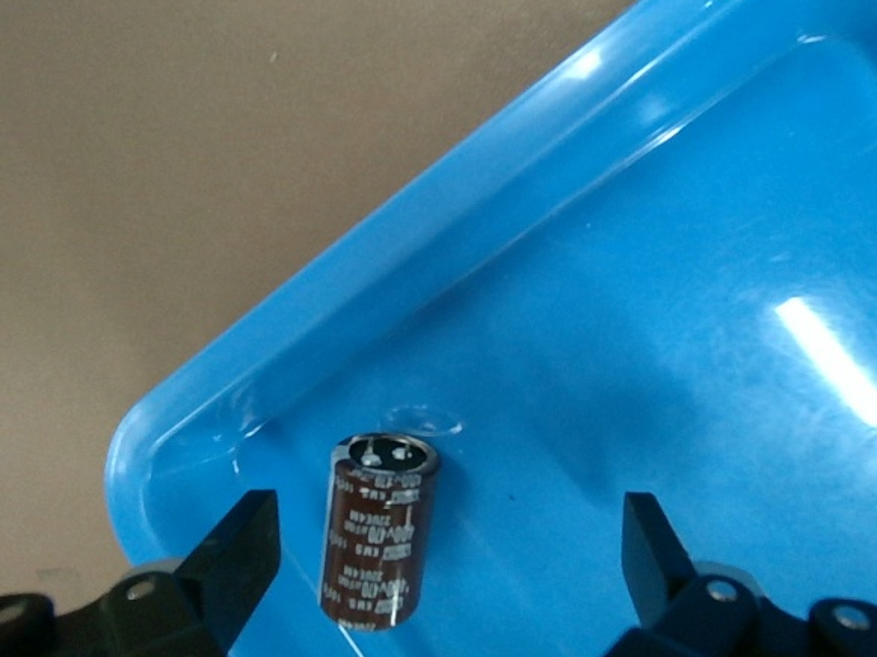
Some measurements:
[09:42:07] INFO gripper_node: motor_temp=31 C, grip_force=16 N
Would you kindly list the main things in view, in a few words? Brown capacitor, blue tray, black gripper fingers, brown surface
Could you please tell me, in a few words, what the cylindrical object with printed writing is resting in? A blue tray
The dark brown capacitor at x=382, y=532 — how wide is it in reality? 0.027m
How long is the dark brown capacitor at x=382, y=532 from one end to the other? 0.052m
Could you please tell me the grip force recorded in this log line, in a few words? 16 N
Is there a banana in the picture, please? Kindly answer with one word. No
